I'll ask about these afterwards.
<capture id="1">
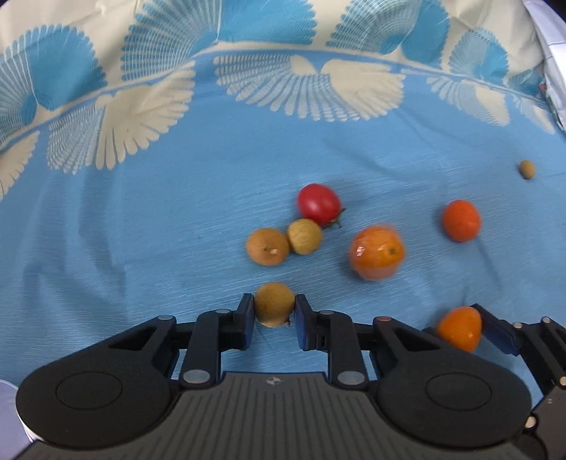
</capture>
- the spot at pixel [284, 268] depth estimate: 178 mm
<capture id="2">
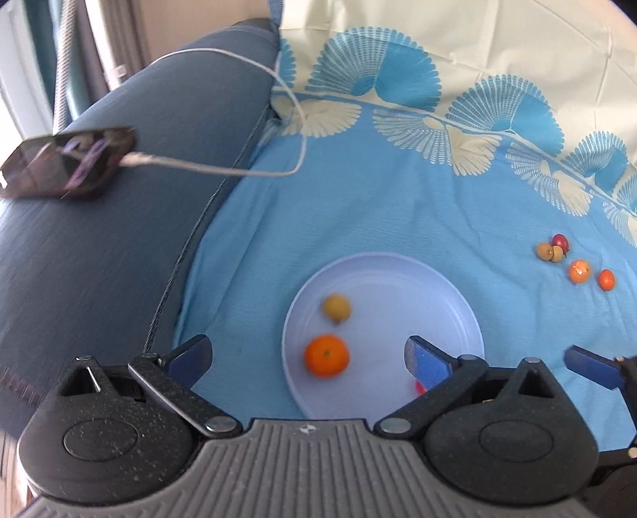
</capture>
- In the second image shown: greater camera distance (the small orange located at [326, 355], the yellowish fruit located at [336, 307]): The yellowish fruit
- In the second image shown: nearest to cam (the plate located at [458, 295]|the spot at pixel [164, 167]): The spot at pixel [164, 167]
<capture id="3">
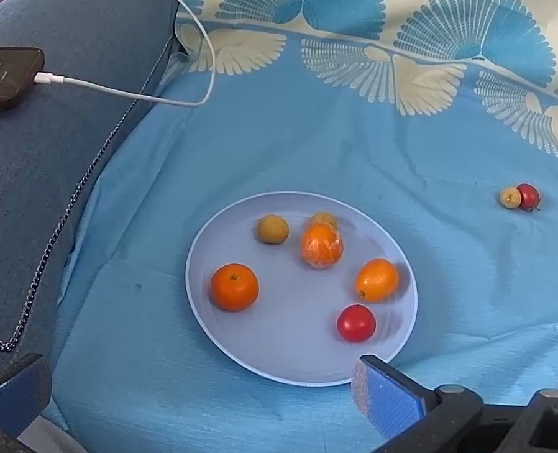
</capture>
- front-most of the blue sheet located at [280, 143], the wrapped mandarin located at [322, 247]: The wrapped mandarin
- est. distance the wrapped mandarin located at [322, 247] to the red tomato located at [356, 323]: 72 mm
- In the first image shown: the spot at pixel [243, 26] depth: 252 mm
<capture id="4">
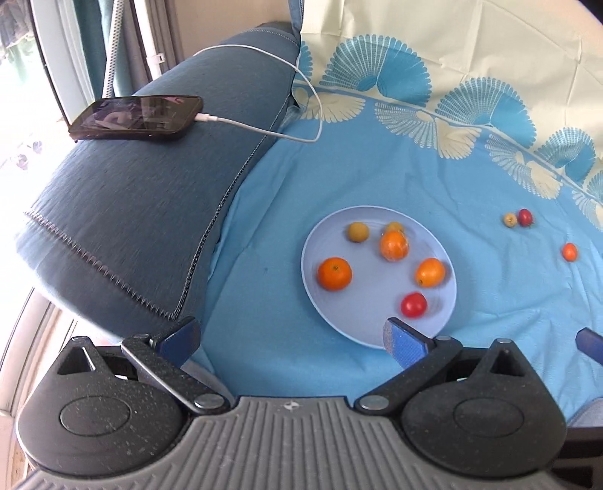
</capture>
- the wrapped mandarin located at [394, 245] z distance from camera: 320 mm
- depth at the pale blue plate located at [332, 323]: 269 mm
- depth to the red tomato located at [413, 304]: 288 mm
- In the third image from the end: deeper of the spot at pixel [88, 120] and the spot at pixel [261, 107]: The spot at pixel [261, 107]
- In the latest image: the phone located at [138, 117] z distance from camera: 235 mm
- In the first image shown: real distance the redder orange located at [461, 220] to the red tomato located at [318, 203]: 126 mm
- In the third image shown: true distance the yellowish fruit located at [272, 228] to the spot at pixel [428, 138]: 277 mm
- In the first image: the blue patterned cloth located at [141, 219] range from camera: 195 mm
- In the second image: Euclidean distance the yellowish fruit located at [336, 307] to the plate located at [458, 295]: 128 mm
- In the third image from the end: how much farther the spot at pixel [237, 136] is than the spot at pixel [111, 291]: 171 mm
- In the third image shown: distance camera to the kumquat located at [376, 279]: 375 mm
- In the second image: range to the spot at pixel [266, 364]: 252 mm
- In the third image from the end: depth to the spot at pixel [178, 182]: 243 mm
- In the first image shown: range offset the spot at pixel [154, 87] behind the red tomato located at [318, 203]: 87 mm
